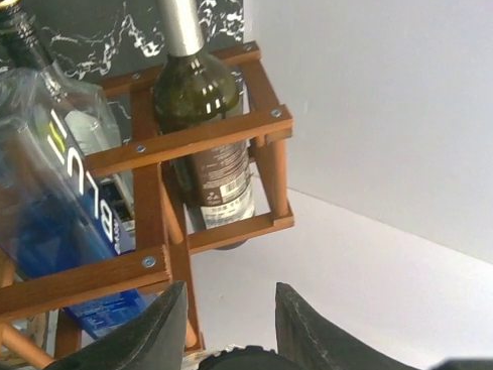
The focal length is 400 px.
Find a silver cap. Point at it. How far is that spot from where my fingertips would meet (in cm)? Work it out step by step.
Where the fingertips would meet: pixel (231, 288), depth ≈ 14.9 cm
Silver cap: pixel (187, 40), depth ≈ 28.1 cm
Forward = object depth − fingertip depth = 28.1 − 14.9 = 13.2 cm
Right of the fingertips ≈ -3.3 cm
Down from the fingertips ≈ -15.9 cm
Total distance = √(forward² + right² + down²) = √(13.2² + (-3.3)² + (-15.9)²) = 20.9 cm
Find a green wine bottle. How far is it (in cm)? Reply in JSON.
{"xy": [196, 91], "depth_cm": 30.9}
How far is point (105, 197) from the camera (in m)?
0.294
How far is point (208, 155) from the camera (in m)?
0.336
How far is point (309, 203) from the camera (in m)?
0.734
